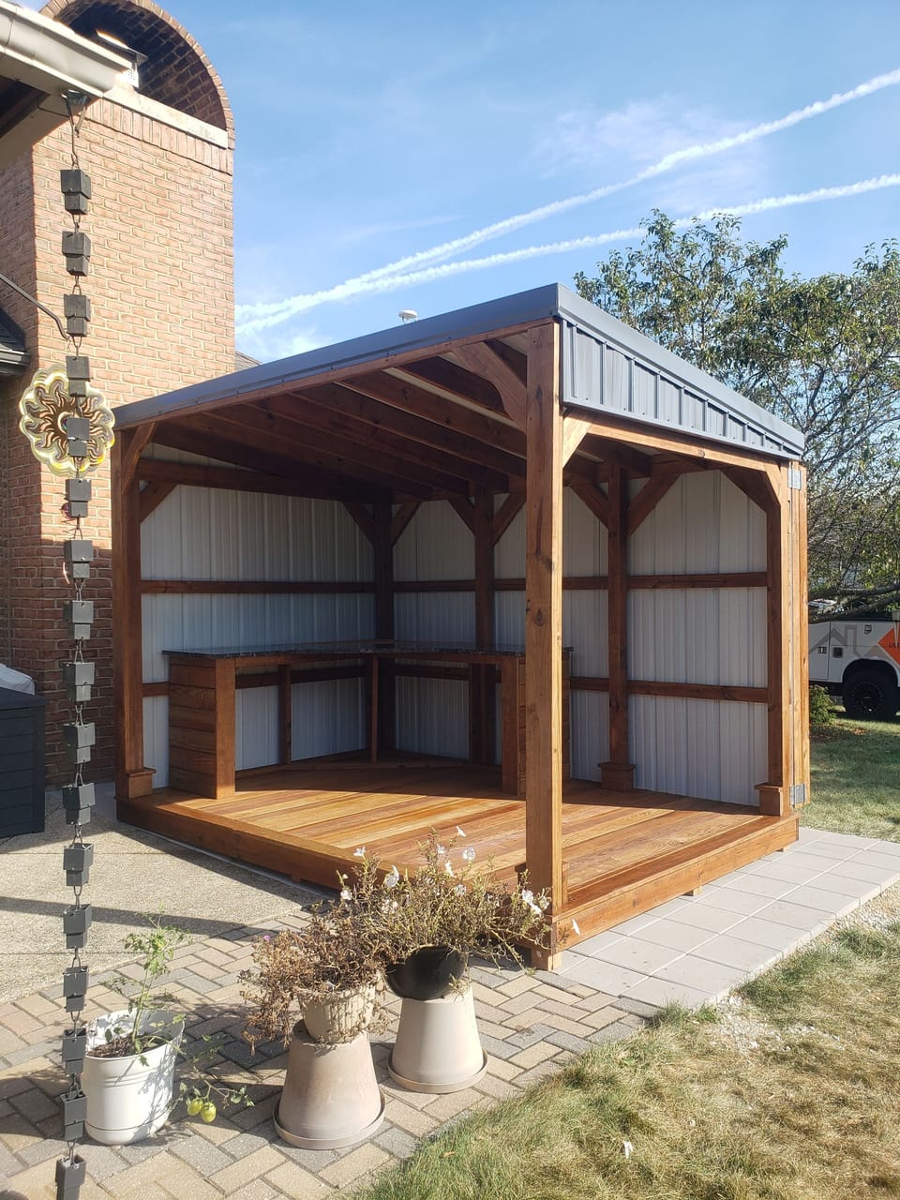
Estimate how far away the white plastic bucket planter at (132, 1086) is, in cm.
263.7
